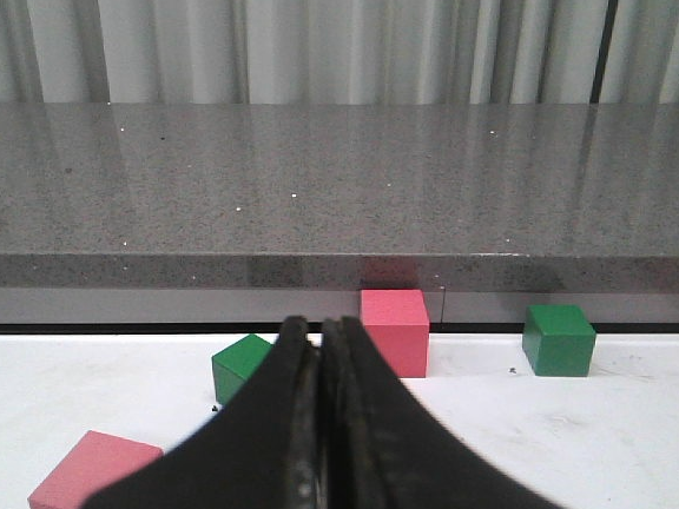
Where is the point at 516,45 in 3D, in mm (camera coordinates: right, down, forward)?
(331, -391, 1074)

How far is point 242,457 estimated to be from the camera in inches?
2.68

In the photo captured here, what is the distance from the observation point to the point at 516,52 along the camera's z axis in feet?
3.54

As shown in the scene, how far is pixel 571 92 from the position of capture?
1.10m

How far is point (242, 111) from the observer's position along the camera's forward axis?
105.9 cm

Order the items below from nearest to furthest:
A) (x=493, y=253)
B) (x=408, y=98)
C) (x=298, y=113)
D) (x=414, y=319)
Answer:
(x=414, y=319), (x=493, y=253), (x=298, y=113), (x=408, y=98)

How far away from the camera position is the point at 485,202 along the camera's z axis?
680mm

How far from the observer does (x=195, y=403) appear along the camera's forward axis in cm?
51.5

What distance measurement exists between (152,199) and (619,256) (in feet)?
1.67

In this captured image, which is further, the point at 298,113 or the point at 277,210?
the point at 298,113

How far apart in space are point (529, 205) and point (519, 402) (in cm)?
24.9

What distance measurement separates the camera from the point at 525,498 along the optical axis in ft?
0.21

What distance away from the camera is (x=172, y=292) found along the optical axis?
59.0cm

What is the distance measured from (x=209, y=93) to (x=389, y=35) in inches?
14.27

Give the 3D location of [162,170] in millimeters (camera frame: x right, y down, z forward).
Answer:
(-240, -114, 775)

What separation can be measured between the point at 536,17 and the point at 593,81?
0.18 metres

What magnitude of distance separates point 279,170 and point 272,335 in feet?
0.85

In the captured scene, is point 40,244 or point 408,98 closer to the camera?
point 40,244

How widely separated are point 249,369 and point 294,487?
428mm

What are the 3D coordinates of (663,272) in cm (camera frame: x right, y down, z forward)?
(31.5, 1.7, 57.5)

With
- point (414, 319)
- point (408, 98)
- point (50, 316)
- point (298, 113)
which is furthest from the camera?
point (408, 98)

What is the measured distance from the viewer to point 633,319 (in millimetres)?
608

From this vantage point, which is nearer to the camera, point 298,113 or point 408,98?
point 298,113
